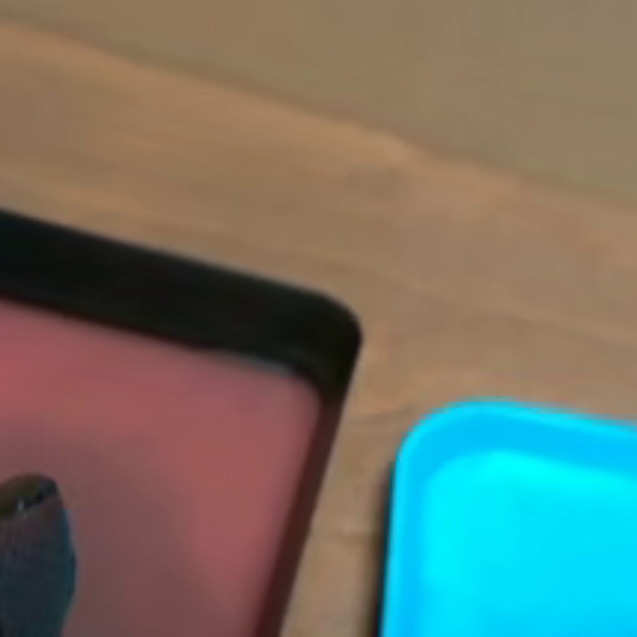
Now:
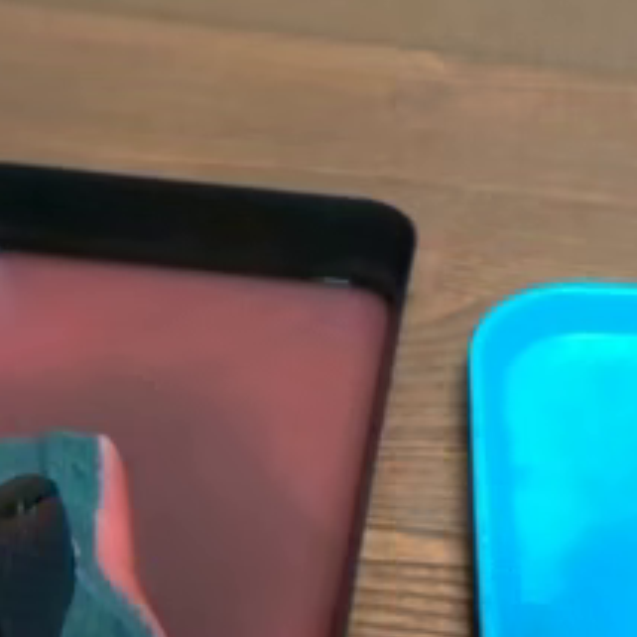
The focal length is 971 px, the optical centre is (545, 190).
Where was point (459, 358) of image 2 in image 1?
[385, 463]
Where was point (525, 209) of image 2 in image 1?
[465, 315]
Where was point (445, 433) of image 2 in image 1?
[359, 540]
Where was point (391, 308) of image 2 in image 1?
[326, 402]
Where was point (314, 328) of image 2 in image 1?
[246, 412]
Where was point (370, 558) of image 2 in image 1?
out of view
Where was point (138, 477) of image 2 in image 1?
hidden
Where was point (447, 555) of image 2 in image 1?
out of view
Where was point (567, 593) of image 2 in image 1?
out of view
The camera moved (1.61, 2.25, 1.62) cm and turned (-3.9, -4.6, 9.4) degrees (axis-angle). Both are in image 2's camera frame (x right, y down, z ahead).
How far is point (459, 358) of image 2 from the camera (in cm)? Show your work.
In image 1: (385, 463)
Lens distortion: small
With the camera's turn undone = (385, 463) rotated by (3.9, 4.6, -9.4) degrees = (506, 407)
Shift in y = 407 - 358 = 49 px
Pixels from centre = 407 - 190 = 217 px
Depth = (focal length × move down - pixels from centre × move ahead) / shift = (971 × 2.25 - 217 × 1.62) / 49 = (2184.75 - 351.54) / 49 = 1833.21 / 49 = 37.4 cm
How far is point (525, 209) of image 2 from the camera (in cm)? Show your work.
In image 1: (465, 315)
Lens distortion: small
With the camera's turn undone = (465, 315) rotated by (3.9, 4.6, -9.4) degrees = (559, 253)
Shift in y = 253 - 209 = 44 px
Pixels from centre = 253 - 190 = 63 px
Depth = (focal length × move down - pixels from centre × move ahead) / shift = (971 × 2.25 - 63 × 1.62) / 44 = (2184.75 - 102.06) / 44 = 2082.69 / 44 = 47.3 cm
